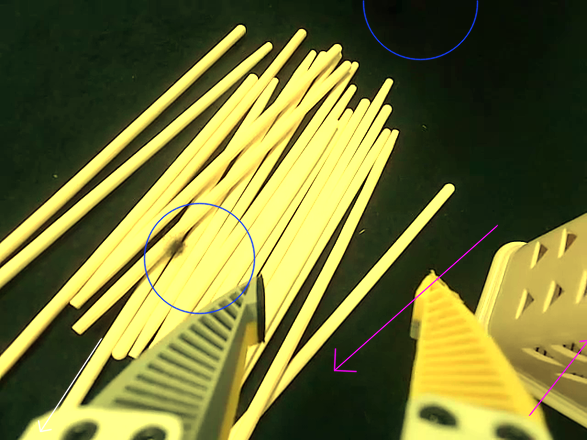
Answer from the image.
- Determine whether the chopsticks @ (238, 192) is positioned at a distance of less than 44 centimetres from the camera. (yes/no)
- Yes
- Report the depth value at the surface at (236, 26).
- About 24.4 centimetres
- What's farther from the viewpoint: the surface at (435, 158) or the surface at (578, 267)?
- The surface at (435, 158)
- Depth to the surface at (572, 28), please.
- About 30.3 centimetres
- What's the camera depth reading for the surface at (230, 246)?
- About 19.2 centimetres
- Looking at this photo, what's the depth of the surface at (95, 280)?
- About 17.6 centimetres
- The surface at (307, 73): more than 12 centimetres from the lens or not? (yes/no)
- Yes
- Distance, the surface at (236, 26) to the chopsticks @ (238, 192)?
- About 10.6 centimetres
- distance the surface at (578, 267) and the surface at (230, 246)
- About 13.9 centimetres
